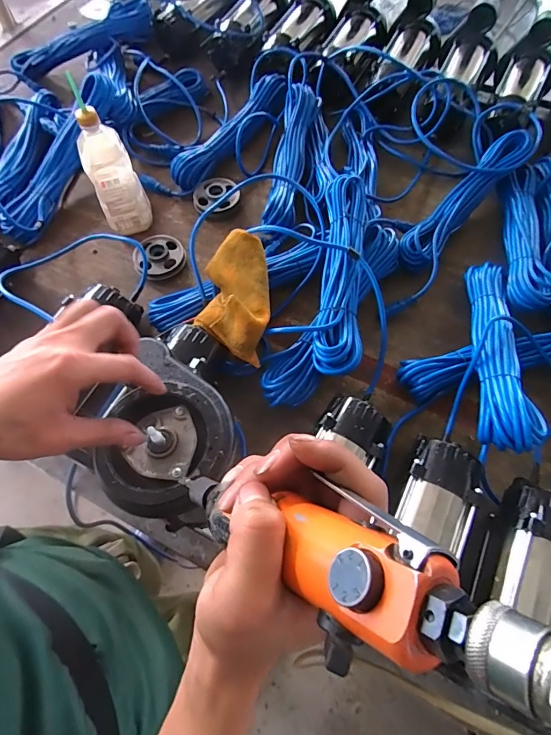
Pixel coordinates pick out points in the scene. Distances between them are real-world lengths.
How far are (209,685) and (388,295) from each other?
24.52 inches

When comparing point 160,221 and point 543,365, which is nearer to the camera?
point 543,365

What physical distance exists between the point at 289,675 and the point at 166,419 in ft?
3.828

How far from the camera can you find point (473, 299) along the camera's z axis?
661 millimetres

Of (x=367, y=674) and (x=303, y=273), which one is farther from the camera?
(x=367, y=674)

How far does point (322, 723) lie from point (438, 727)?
0.309 meters

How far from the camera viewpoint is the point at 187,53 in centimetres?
104.6

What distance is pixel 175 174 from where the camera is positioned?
2.679ft

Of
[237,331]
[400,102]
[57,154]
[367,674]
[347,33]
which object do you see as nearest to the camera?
[237,331]

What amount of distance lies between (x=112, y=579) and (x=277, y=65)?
101.7 cm

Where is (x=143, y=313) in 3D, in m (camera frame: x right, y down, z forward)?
(-0.213, -0.087, 0.658)

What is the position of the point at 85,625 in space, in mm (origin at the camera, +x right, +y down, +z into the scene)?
(-159, 215, 340)

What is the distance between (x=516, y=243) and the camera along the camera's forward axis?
0.706 meters

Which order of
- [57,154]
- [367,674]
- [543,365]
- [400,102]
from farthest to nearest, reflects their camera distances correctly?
[367,674] → [400,102] → [57,154] → [543,365]

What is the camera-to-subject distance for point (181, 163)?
2.656ft

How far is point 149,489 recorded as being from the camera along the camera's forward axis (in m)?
0.336

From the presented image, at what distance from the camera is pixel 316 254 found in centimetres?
69.3

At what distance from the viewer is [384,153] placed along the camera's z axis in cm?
90.3

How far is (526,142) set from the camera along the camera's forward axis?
0.761 metres

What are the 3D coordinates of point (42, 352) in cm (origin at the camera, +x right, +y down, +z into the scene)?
(-15.9, -1.0, 27.8)

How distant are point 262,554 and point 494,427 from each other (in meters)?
0.445

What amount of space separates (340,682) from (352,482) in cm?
130.1

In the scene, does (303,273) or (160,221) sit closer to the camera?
(303,273)
